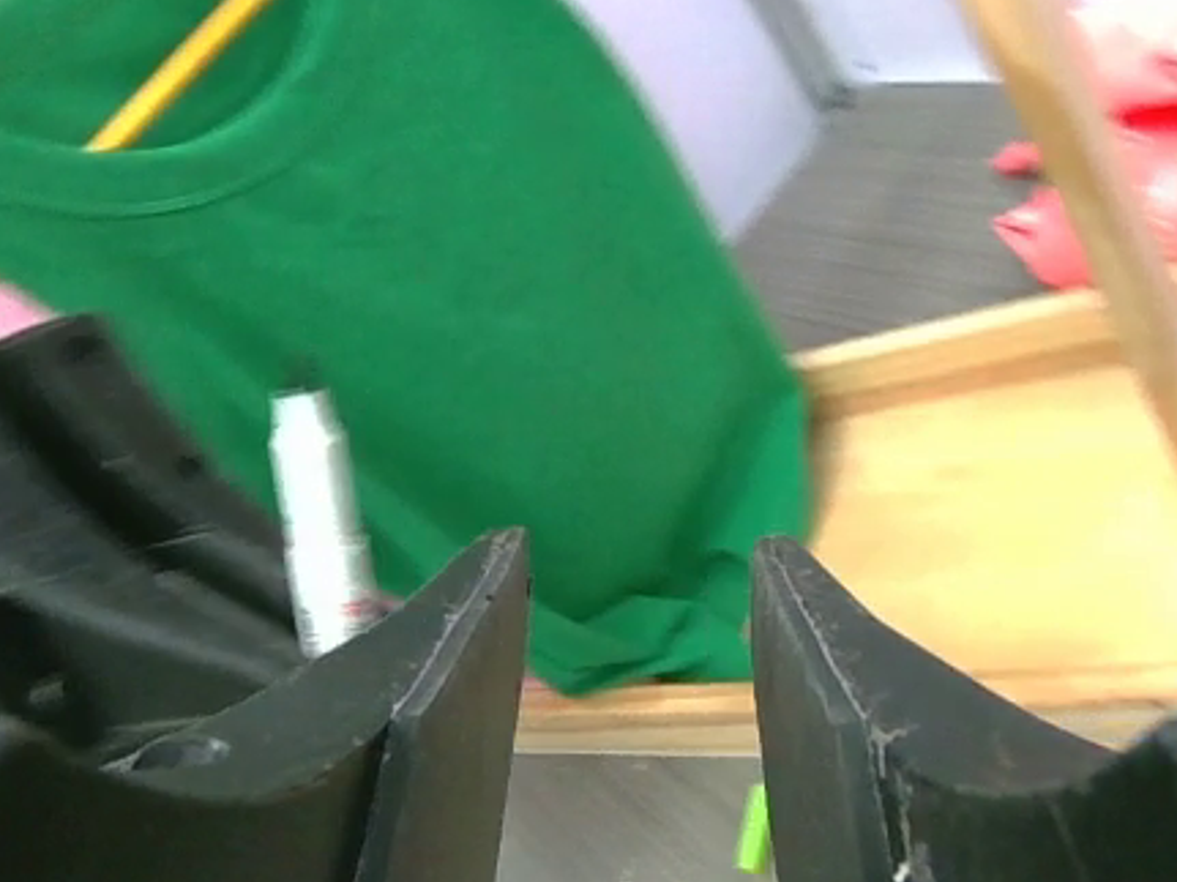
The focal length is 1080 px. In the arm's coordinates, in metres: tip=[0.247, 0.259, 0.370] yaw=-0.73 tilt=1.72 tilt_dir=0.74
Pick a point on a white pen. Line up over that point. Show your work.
White pen: pixel (334, 604)
Where the gripper would land: below the image
Error right in the image ~ -0.067 m
Error up in the image ~ 0.024 m
Image right, in the arm's axes = (cos(yaw), sin(yaw)) = (cos(-0.73), sin(-0.73)) = (0.745, -0.667)
Image up, in the arm's axes = (-sin(yaw), cos(yaw)) = (0.667, 0.745)
Move = error right * image right + error up * image up = -0.067 * (0.745, -0.667) + 0.024 * (0.667, 0.745) = (-0.034, 0.063) m
Goal = tip + move = (0.247, 0.259) + (-0.034, 0.063) = (0.213, 0.322) m
Distance to move = sqrt((-0.034)**2 + 0.063**2) = 0.072 m
Already lined up (within 0.02 m)? 0.072 >= 0.02, so no
